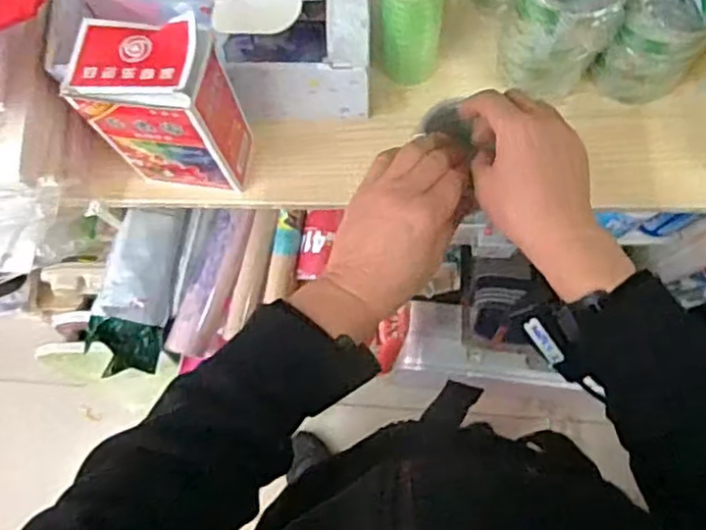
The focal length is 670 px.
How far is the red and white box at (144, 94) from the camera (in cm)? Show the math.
Edge pixels: (64, 99), (237, 99)
Actual size ≈ 14.1 cm
Size in pixels = 237 − 64 = 173 px
Depth = focal length × actual size / size in pixels = 670 × 14.1 / 173 = 54.6 cm
